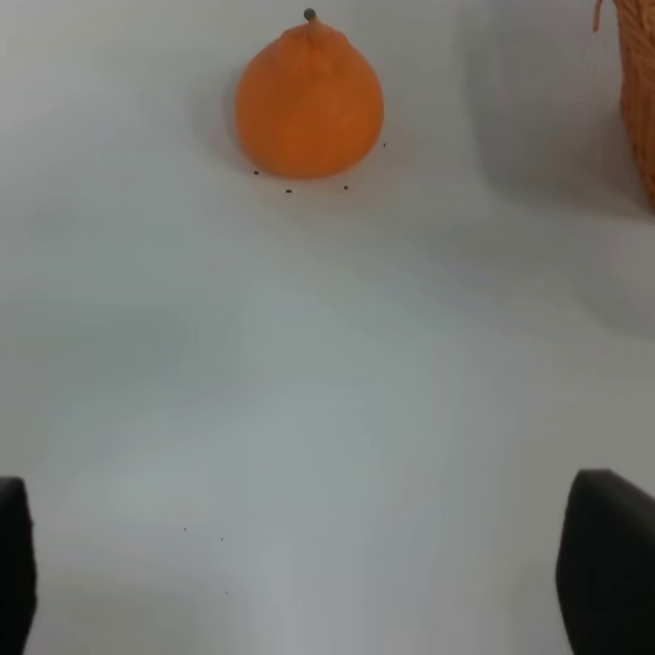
how wide would u say the orange is
[A] 4 centimeters
[B] 8 centimeters
Answer: B
Tell me the distance from the viewpoint to the orange.
[A] 26 centimeters
[B] 44 centimeters
Answer: B
